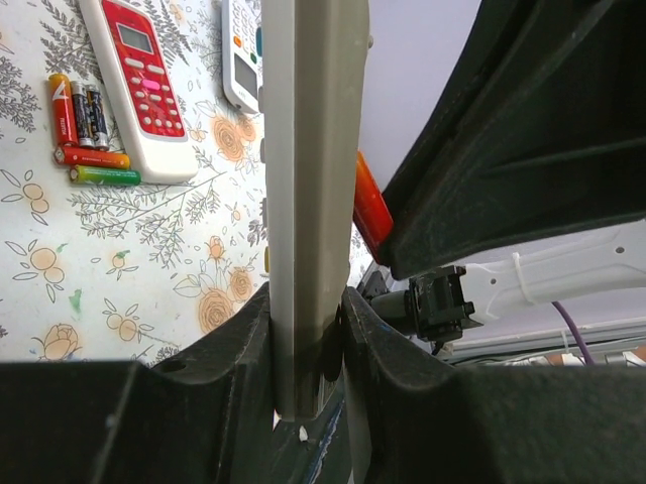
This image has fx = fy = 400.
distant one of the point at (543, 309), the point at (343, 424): point at (543, 309)
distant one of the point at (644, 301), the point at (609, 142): point at (644, 301)
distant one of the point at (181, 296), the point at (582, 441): point at (181, 296)
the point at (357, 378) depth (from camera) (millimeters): 89
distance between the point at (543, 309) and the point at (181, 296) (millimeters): 726
